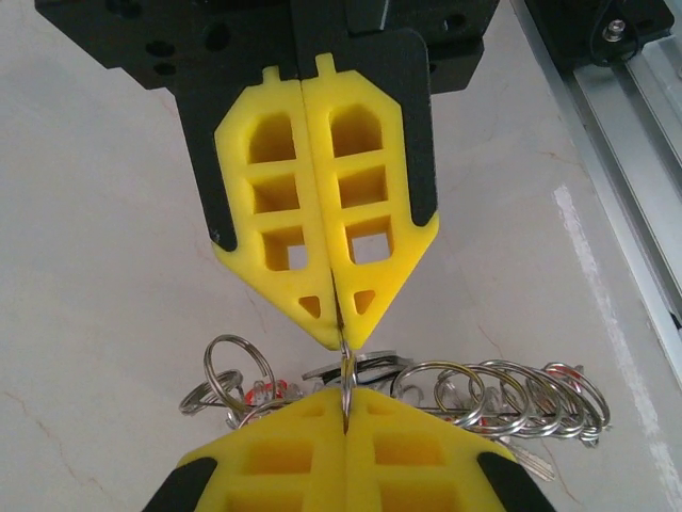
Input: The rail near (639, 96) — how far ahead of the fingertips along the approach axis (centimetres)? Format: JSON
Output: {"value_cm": 21.0}
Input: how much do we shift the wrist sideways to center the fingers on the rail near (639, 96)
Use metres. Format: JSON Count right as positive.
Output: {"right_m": 0.184}
